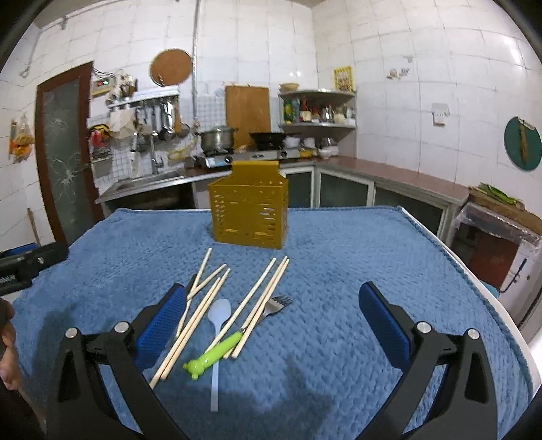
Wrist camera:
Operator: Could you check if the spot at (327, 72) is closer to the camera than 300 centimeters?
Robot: Yes.
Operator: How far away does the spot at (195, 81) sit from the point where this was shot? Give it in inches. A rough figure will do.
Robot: Estimated at 53 inches.
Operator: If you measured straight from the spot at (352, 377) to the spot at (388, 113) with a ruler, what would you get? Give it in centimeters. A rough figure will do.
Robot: Estimated: 183 centimeters.
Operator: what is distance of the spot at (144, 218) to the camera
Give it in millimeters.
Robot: Somewhere near 578 millimeters.
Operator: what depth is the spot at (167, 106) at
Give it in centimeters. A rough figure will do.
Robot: It's roughly 128 centimeters from the lens.
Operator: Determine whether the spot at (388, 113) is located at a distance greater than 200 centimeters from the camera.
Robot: No.
